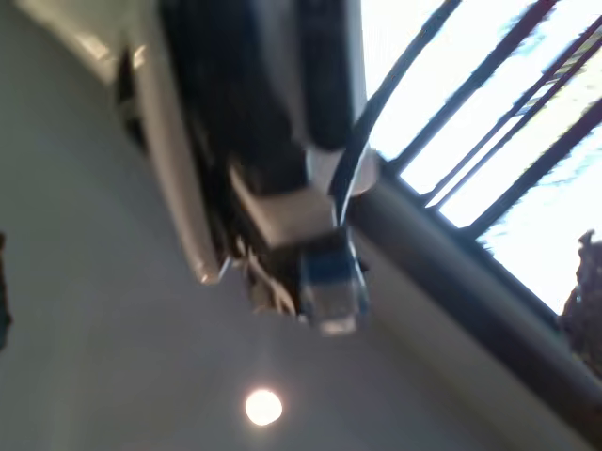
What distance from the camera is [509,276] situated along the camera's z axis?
264.4 cm

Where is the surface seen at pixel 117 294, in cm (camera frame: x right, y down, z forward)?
(-72.9, 26.2, 230.9)

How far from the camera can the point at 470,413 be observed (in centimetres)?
270.5

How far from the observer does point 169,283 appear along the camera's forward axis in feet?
7.606

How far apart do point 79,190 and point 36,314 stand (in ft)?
1.773

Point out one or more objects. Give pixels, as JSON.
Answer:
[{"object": "small translucent blue plug", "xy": [331, 283]}]

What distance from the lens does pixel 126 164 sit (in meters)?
2.445

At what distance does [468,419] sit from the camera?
2.702 metres

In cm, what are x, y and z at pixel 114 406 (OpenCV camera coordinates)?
(-70.4, 67.6, 220.4)

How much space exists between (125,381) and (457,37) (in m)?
2.019

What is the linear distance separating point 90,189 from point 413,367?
163.5cm

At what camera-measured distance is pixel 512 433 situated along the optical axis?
266.4cm

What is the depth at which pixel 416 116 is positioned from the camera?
2.650 m

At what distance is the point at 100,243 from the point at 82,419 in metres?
0.686

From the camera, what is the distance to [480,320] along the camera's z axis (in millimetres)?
2626
